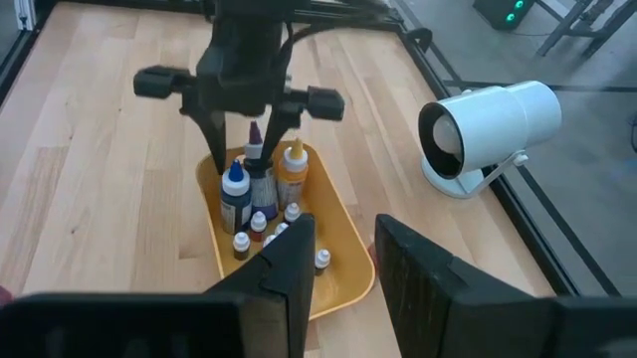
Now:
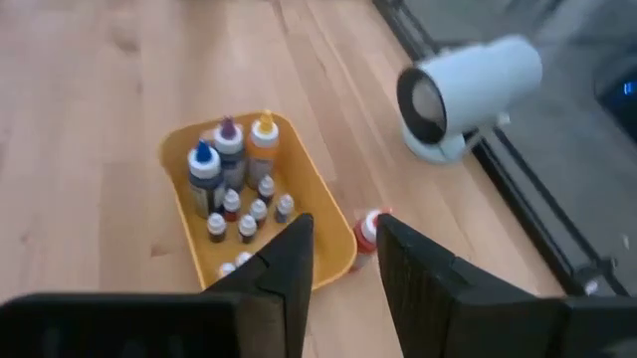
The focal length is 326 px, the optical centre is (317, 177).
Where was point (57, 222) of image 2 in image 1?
[101, 221]
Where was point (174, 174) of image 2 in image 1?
[208, 191]
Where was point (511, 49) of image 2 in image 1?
[531, 92]
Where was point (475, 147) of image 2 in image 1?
[493, 183]
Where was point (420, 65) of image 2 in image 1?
[442, 101]
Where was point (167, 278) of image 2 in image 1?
[192, 282]
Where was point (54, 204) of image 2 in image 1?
[100, 205]
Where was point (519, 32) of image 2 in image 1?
[549, 76]
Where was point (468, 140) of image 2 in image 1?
[487, 176]
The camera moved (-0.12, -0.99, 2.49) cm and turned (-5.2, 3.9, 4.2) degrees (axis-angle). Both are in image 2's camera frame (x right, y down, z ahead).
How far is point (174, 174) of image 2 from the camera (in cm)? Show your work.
Match in image 1: (208, 191)
Lens distortion: small
Corrected for the turn = (208, 191) rotated by (5.2, -3.9, -4.2) degrees = (183, 170)
Parallax in x = 183 - 174 = 9 px, too small to triangulate
Estimated depth: about 35.4 cm
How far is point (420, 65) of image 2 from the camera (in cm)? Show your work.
Match in image 1: (442, 101)
Lens distortion: small
Corrected for the turn = (442, 101) rotated by (5.2, -3.9, -4.2) degrees = (413, 63)
Parallax in x = 413 - 420 = -7 px, too small to triangulate
Estimated depth: about 39.4 cm
